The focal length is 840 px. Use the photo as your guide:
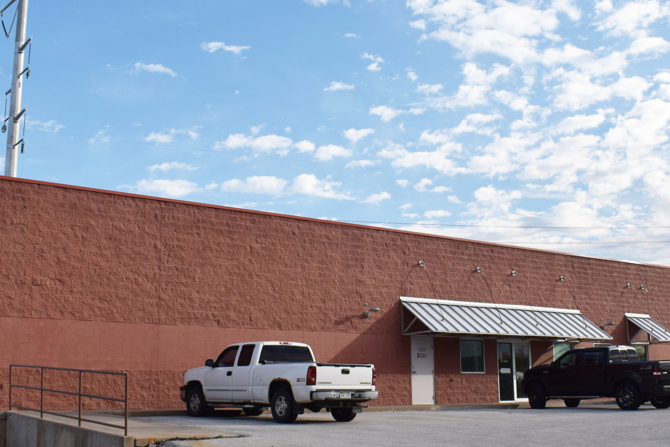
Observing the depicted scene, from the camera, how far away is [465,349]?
1127 inches

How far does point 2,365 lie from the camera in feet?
64.1

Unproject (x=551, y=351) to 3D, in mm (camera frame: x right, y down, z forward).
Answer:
(8246, 4891, 31630)

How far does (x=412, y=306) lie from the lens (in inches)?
1063

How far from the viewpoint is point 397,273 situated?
27.3m

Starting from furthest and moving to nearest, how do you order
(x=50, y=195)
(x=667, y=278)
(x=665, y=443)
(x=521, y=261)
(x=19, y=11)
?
(x=667, y=278), (x=521, y=261), (x=19, y=11), (x=50, y=195), (x=665, y=443)

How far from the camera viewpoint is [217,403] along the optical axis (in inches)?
778

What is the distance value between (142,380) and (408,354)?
9.11 m

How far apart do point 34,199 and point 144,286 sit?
11.3 ft

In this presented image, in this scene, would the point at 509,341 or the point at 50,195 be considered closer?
the point at 50,195

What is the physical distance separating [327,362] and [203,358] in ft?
12.6

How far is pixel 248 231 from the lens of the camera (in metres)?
24.0

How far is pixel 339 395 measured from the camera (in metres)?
17.7

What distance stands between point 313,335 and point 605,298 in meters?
15.0

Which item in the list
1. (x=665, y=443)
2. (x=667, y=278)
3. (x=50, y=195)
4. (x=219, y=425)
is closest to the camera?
(x=665, y=443)

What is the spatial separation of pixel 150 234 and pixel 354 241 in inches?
267

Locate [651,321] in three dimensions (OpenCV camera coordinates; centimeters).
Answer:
(1366, 423, 3557)

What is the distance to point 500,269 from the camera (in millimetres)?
30590

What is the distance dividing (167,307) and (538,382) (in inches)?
452

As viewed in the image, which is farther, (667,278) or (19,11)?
(667,278)

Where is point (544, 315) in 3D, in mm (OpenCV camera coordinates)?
(7802, 3413, 30931)

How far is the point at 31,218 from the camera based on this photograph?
67.5 ft
